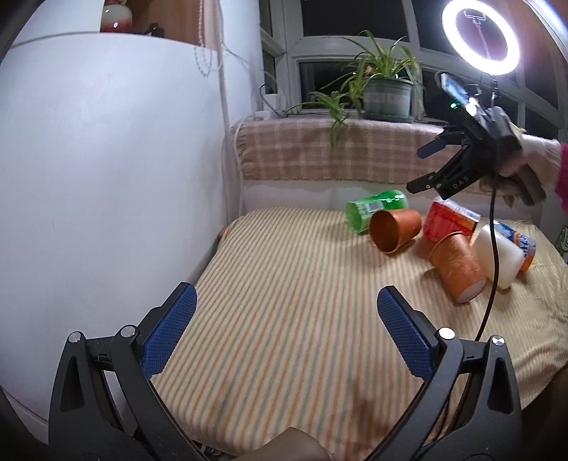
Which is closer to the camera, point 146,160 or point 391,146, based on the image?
point 146,160

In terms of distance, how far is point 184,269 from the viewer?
1.189ft

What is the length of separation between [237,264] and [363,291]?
197 mm

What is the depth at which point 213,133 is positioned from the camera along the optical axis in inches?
16.58

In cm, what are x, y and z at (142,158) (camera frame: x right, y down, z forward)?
(-20.0, -9.4, 25.2)

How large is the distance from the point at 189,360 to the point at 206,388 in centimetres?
4.1

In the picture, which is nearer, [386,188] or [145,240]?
[145,240]

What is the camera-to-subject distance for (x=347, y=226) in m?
0.42

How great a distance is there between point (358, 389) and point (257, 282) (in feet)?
0.65

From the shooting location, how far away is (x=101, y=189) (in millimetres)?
189

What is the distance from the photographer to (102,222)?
19.5 centimetres

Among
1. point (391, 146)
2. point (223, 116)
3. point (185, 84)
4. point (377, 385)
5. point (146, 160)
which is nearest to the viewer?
point (377, 385)

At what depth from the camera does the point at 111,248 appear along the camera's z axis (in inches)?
8.26

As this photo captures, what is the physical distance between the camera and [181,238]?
1.166 feet

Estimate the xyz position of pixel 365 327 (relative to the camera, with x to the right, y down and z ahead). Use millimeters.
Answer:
(95, 120, 222)

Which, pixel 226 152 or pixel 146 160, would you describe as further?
pixel 226 152

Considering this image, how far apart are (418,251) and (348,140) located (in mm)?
260

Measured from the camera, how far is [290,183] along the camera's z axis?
19.68 inches

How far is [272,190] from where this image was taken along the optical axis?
517 millimetres

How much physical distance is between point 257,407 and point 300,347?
82mm

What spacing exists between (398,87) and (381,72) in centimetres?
5.6

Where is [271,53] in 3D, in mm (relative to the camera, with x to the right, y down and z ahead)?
(-64, -820, 803)

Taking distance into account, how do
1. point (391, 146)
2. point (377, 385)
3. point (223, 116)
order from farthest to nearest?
point (223, 116)
point (391, 146)
point (377, 385)
